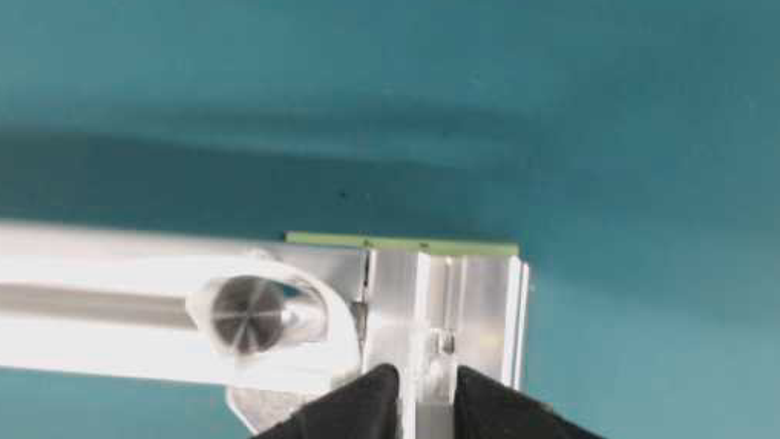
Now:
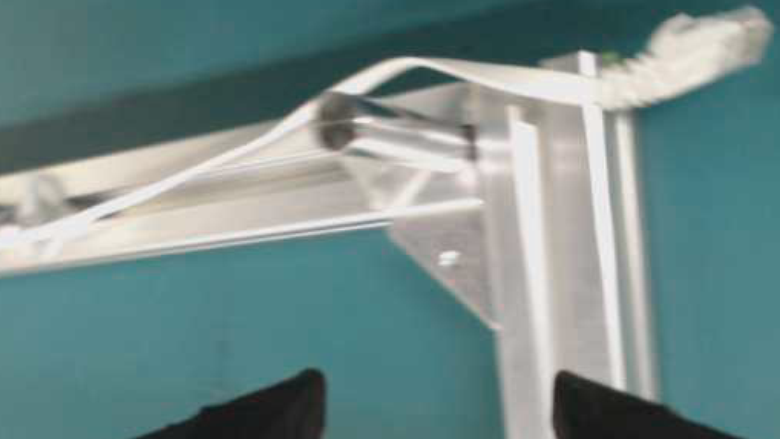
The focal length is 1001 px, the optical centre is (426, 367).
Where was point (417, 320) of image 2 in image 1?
out of view
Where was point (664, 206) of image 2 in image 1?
hidden
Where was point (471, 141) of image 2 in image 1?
[361, 320]
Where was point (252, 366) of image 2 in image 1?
out of view
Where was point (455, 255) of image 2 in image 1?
out of view
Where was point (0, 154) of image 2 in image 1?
out of view
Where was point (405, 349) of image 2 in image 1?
out of view
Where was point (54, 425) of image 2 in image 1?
out of view
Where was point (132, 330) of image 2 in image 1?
out of view
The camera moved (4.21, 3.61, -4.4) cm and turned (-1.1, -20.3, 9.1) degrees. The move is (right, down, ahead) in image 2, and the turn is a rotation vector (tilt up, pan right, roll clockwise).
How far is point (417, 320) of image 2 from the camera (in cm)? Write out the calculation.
In image 1: out of view, so can't triangulate
Depth ≈ 27.6 cm
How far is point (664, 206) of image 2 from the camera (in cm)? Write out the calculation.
In image 1: hidden, so can't triangulate
Depth ≈ 23.9 cm
